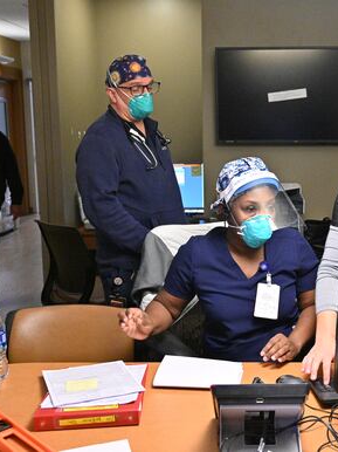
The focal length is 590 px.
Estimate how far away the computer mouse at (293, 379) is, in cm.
151.5
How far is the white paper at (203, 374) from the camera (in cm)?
167.4
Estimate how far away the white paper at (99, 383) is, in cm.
157.3
